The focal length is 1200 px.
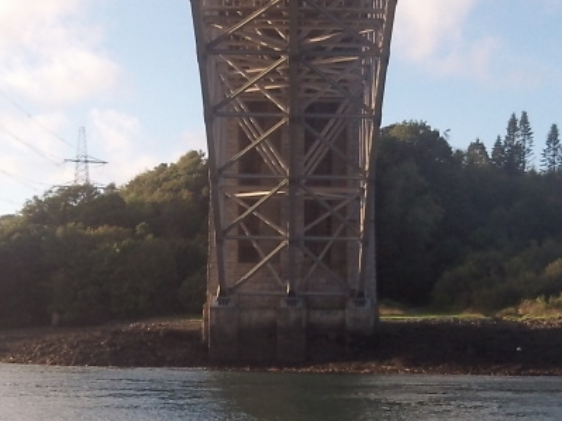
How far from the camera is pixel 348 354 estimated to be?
38.1 m

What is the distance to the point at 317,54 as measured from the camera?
29.6 meters

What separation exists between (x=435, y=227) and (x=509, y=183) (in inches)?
621

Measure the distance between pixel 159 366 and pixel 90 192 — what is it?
25025 millimetres

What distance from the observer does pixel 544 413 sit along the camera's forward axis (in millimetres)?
24690

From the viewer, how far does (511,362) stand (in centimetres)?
3656

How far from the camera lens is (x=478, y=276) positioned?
56.1m

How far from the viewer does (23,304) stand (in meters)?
49.9

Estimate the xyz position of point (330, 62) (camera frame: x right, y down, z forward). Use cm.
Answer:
(133, -398, 3229)

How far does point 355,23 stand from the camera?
2901 centimetres

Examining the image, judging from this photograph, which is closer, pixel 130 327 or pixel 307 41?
pixel 307 41

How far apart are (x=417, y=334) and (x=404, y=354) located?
4.94ft

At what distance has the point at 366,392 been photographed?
2942 centimetres

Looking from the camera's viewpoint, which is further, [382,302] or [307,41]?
[382,302]

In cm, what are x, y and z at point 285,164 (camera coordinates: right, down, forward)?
(13, -140, 3623)

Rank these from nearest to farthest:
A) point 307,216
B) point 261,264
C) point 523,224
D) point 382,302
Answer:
point 261,264 → point 307,216 → point 382,302 → point 523,224

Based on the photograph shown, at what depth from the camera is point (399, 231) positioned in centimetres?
5986

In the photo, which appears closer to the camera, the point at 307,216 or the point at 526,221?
the point at 307,216

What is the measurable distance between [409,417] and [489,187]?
169 feet

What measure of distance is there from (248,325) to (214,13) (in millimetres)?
11064

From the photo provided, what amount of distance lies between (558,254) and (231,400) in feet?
118

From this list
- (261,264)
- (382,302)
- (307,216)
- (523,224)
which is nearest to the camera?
(261,264)

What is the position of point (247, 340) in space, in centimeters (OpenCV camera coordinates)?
(-107, 412, 3847)
